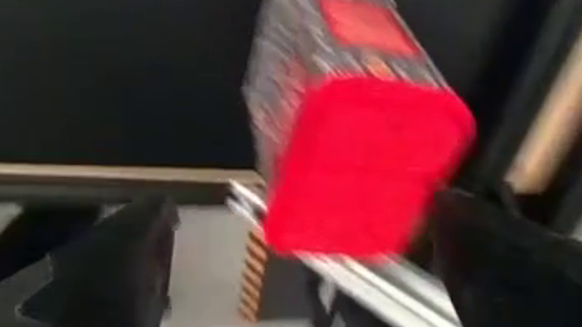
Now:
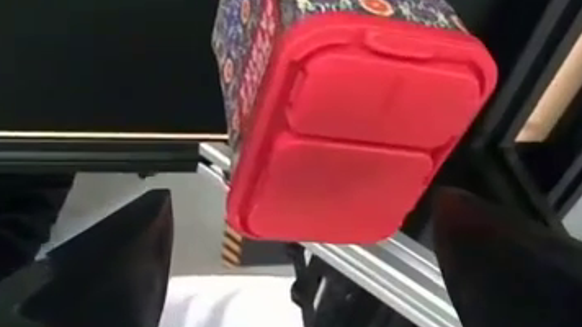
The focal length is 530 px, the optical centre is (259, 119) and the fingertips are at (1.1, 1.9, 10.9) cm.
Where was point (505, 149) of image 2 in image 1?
[500, 190]
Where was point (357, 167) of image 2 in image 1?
[366, 193]
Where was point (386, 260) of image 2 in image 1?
[395, 284]
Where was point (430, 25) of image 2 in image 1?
[419, 82]
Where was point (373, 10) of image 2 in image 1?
[376, 71]
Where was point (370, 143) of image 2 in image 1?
[376, 174]
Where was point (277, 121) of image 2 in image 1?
[301, 155]
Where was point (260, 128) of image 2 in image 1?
[289, 159]
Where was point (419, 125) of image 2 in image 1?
[413, 160]
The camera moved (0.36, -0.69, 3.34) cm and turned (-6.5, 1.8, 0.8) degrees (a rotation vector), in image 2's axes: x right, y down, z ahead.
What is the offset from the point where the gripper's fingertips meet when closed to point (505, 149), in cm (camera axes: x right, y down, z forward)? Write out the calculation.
In image 1: (500, 190)
Lens distortion: small
Corrected for the turn = (500, 190) rotated by (6.5, -1.8, -0.8) degrees = (479, 126)
Parallax in x = 479 - 505 = -26 px
Pixels from centre = 479 - 259 = 220 px
Depth = (focal length * move right - pixels from centre * move ahead) / parallax = (530 * 0.36 - 220 * 3.34) / (-26) = (190.8 - 734.8) / (-26) = -544 / (-26) = 20.9 cm
Right of the camera = (x - centre x) * depth / focal length = (505 - 259) * 20.9 / 530 = 9.7 cm
Down from the camera = (y - centre y) * depth / focal length = (149 - 119) * 20.9 / 530 = 1.2 cm
From the fingertips = (right, down, depth) - fingertips = (9.7, 1.2, 20.9) - (1.1, 1.9, 10.9) = (8.6, -0.7, 10.0) cm
Between the fingers? no
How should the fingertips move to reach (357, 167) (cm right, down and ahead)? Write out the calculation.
In image 1: (366, 193)
Lens distortion: small
Corrected for the turn = (366, 193) rotated by (6.5, -1.8, -0.8) degrees = (348, 131)
Parallax in y = 131 - 167 = -36 px
Pixels from centre = 131 - 119 = 12 px
Depth = (focal length * move down - pixels from centre * move ahead) / parallax = (530 * (-0.69) - 12 * 3.34) / (-36) = (-365.7 - 40.08) / (-36) = -405.78 / (-36) = 11.3 cm
Right of the camera = (x - centre x) * depth / focal length = (357 - 259) * 11.3 / 530 = 2.1 cm
Down from the camera = (y - centre y) * depth / focal length = (167 - 119) * 11.3 / 530 = 1.0 cm
From the fingertips = (right, down, depth) - fingertips = (2.1, 1.0, 11.3) - (1.1, 1.9, 10.9) = (1.0, -0.9, 0.4) cm
Between the fingers? maybe
